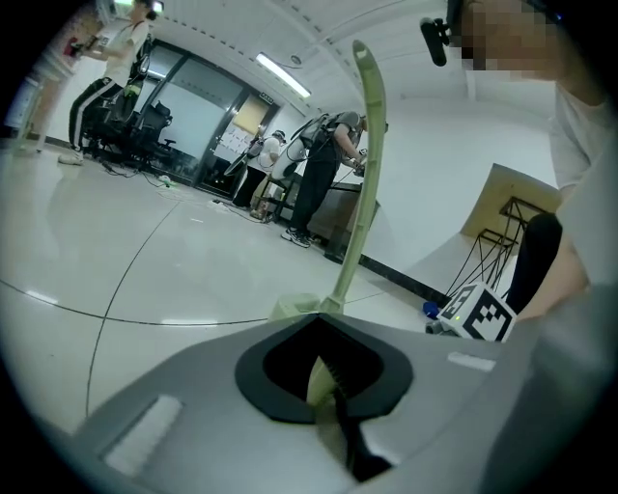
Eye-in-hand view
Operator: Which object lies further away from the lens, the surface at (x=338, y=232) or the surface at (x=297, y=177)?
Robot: the surface at (x=297, y=177)
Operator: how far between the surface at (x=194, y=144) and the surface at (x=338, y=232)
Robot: 3.18 m
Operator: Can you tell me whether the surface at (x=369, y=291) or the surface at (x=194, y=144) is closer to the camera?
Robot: the surface at (x=369, y=291)
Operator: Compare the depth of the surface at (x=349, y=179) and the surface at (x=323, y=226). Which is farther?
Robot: the surface at (x=349, y=179)
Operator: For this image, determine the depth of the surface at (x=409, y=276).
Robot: 1.25 m
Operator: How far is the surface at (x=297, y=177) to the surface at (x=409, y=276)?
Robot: 1.92 m
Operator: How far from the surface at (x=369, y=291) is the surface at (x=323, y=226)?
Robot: 0.95 m
